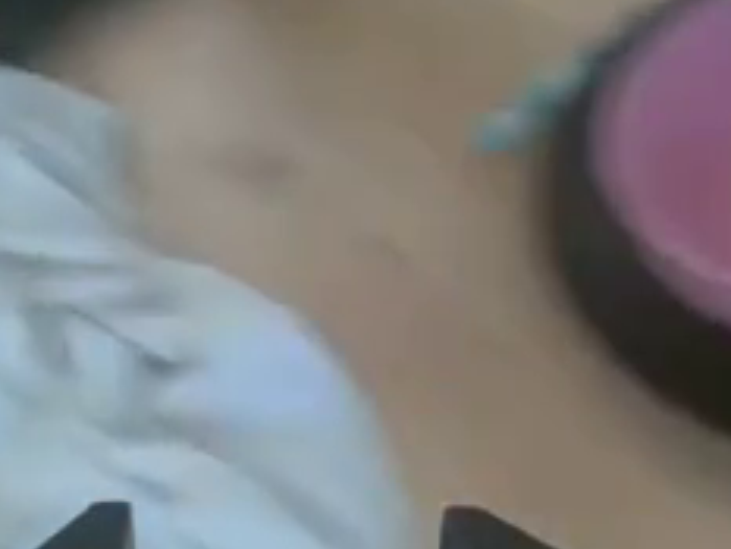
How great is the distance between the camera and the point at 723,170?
423 mm

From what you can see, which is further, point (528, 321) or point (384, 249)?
point (384, 249)

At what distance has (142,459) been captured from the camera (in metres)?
0.403

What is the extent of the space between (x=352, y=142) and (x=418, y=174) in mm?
43

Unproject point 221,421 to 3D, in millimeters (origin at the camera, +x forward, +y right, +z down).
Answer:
(420, -61, 62)

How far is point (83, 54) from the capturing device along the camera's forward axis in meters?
0.615

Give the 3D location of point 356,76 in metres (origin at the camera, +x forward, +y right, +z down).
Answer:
(0.547, -0.007, -0.102)

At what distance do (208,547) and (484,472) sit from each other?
0.361 ft

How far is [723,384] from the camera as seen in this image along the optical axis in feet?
1.173

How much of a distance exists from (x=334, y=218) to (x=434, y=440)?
13.1 cm

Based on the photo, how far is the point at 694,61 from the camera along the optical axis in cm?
40.9

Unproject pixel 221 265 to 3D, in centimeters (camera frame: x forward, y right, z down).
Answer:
(49.1, -7.1, -0.4)

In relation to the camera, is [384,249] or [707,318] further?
[384,249]

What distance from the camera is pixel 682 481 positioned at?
380mm

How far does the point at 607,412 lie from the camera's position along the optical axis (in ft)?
1.322

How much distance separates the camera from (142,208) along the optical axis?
526mm

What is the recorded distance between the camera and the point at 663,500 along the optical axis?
37.7 cm

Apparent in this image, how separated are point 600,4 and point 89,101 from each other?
10.58 inches

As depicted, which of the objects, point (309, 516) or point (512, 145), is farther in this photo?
point (512, 145)

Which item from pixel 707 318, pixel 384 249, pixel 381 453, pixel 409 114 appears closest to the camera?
pixel 707 318

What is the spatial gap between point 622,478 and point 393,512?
0.085 meters

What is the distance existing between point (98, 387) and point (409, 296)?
142mm

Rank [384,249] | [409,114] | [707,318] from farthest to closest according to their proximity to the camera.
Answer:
[409,114], [384,249], [707,318]
